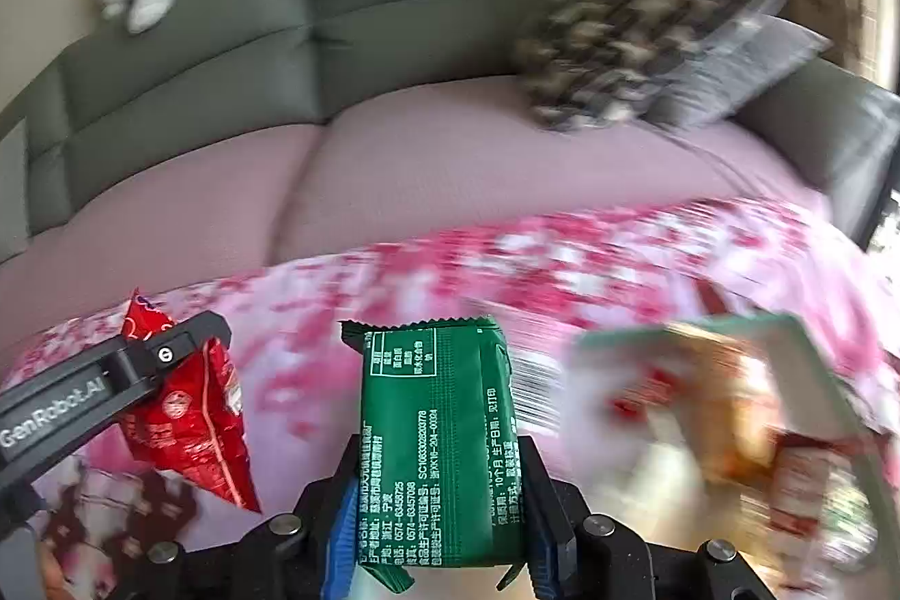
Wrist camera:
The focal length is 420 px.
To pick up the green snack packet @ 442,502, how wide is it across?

about 3.9cm

